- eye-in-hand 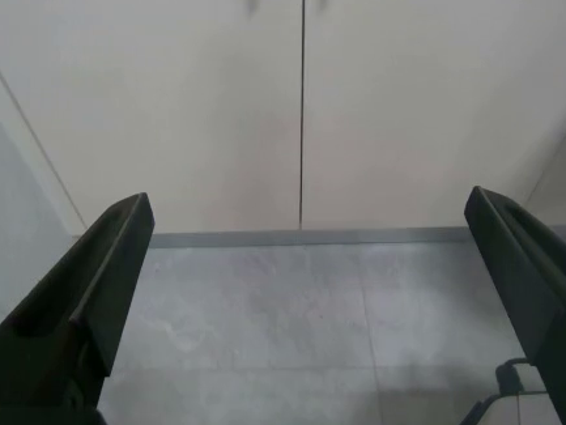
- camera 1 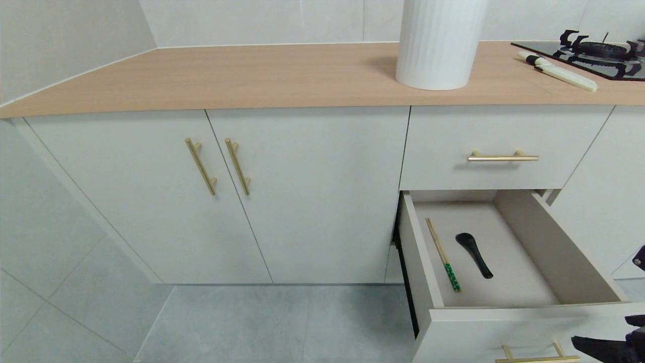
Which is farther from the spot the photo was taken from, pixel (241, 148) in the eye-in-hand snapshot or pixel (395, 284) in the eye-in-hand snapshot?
That's pixel (395, 284) in the eye-in-hand snapshot.

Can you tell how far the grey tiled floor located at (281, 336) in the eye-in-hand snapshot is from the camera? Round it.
Depth: 84 cm.

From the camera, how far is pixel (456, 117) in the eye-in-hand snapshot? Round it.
It's roughly 67 cm from the lens.

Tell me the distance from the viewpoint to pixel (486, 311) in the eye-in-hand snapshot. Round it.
86 cm or so.

